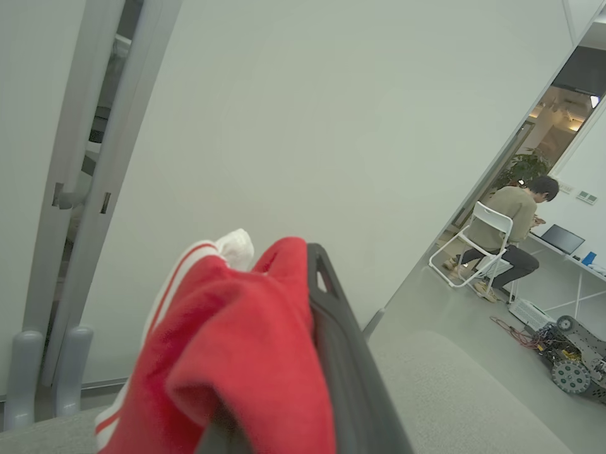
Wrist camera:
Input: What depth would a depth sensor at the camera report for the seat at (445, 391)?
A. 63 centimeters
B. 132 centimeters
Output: A. 63 centimeters
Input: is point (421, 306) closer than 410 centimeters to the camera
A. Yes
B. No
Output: A. Yes
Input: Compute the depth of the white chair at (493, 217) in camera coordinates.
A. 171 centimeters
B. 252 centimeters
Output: B. 252 centimeters
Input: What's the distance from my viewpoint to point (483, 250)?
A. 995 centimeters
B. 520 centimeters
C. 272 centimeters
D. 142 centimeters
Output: C. 272 centimeters
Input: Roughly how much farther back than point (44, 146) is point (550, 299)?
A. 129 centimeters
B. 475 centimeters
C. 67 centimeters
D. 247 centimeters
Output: D. 247 centimeters
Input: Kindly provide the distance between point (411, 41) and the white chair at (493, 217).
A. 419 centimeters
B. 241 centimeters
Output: B. 241 centimeters
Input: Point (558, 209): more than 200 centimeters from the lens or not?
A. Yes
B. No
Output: A. Yes
